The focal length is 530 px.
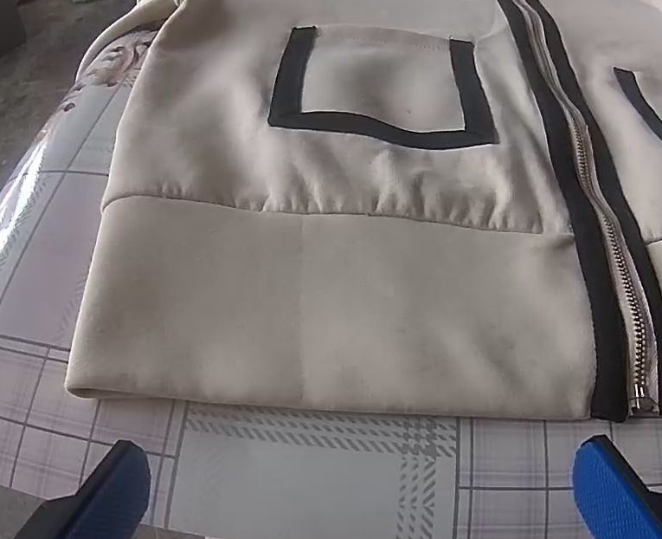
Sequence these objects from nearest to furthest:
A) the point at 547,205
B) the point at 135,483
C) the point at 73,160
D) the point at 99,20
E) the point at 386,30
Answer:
1. the point at 135,483
2. the point at 547,205
3. the point at 73,160
4. the point at 386,30
5. the point at 99,20

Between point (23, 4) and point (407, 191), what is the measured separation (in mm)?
1852

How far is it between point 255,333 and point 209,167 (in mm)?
85

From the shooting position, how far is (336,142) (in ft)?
0.816

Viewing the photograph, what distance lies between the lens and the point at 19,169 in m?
0.267

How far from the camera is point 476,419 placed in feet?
0.603

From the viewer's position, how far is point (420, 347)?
0.634 feet

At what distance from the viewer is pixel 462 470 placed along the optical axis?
0.174 meters

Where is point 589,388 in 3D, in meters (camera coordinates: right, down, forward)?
(0.099, 0.045, 0.184)

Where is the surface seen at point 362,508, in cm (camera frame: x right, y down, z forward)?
(1.0, 8.1, 16.7)

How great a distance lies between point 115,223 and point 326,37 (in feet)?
0.625

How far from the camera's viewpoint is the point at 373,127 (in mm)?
259

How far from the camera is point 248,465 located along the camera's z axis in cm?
17.6

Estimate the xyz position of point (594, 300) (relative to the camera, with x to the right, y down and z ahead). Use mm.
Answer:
(110, 12, 204)

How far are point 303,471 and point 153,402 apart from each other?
0.062 m

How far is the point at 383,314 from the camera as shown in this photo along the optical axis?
0.202 metres

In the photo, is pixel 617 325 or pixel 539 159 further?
pixel 539 159

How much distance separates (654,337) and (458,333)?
88 millimetres

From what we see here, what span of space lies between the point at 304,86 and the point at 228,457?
0.196 m

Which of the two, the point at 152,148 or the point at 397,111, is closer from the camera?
the point at 152,148

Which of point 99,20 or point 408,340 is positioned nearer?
point 408,340

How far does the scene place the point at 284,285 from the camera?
0.209 metres

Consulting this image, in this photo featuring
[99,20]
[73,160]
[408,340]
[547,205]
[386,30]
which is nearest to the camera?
[408,340]
